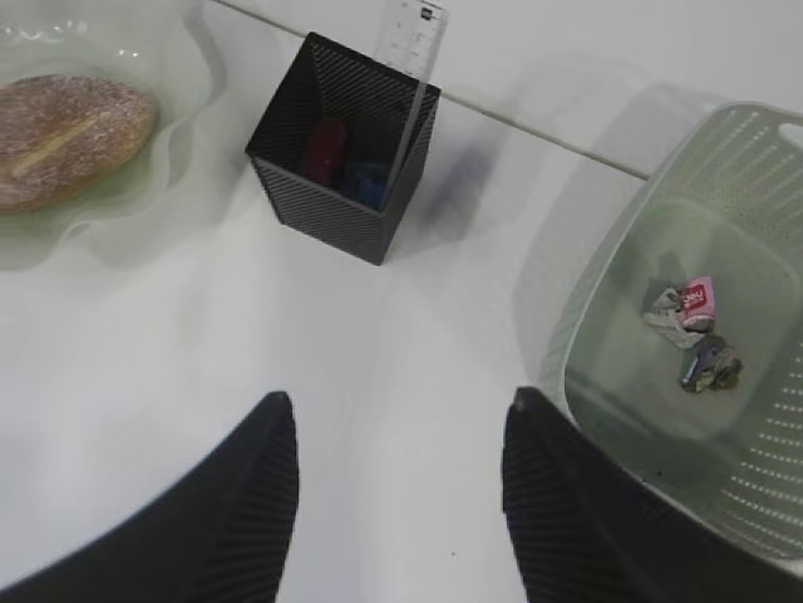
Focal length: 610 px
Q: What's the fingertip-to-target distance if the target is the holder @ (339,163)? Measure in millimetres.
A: I estimate 263 millimetres.
